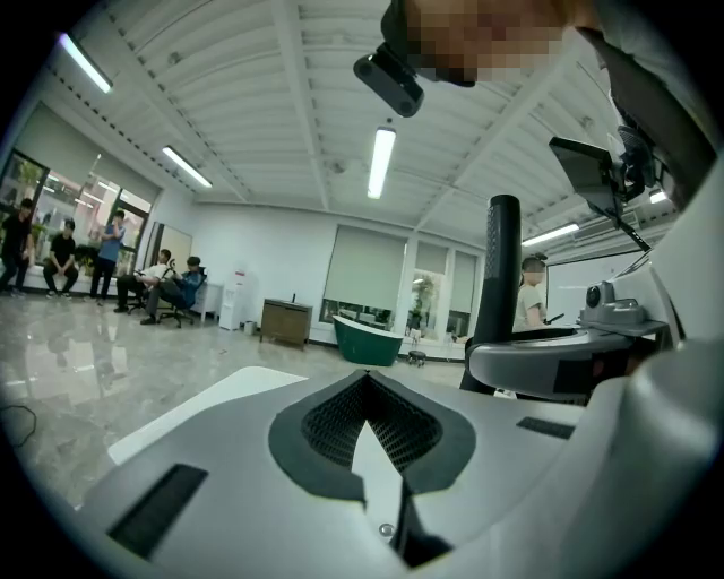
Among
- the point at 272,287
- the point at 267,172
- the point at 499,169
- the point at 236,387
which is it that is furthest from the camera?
the point at 272,287

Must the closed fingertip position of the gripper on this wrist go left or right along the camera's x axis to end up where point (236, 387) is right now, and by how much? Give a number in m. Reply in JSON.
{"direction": "left", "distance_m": 0.519}

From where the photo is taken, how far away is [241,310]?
2.874 m

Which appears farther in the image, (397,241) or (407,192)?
(397,241)

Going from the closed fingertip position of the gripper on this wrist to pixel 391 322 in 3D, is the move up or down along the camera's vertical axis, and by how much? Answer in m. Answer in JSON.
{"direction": "down", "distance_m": 0.676}

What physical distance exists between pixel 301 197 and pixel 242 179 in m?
1.248

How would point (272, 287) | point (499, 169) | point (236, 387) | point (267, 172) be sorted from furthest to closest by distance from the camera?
point (272, 287), point (267, 172), point (499, 169), point (236, 387)

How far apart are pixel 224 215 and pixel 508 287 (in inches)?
187.18

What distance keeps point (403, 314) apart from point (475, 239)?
249.0 centimetres

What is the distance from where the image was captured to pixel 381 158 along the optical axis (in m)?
1.586

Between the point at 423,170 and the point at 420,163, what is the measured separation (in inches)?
5.20

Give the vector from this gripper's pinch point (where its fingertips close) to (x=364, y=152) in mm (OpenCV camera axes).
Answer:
(-21, -1830, 1767)

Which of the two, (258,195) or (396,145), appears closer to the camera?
(396,145)

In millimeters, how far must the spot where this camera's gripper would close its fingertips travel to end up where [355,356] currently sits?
2700

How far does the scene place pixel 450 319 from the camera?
3.651 metres

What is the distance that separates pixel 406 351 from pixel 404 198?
294.5cm

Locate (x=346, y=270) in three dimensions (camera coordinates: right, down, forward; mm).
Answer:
(-388, -358, 3446)

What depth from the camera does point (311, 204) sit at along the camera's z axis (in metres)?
3.212

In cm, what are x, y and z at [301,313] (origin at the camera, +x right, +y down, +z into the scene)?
(-105.1, 41.8, 267.6)

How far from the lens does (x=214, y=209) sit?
9.937 ft

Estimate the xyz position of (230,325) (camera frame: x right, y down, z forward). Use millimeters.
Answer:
(-2444, 665, 2576)

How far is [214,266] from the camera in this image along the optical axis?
2969 mm

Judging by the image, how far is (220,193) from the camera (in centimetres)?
295.5

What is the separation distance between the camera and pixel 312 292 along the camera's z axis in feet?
10.782

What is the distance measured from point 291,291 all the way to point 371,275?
5.421 feet

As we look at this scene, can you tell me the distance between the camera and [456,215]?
9.492ft

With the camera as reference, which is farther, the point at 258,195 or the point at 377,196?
the point at 258,195
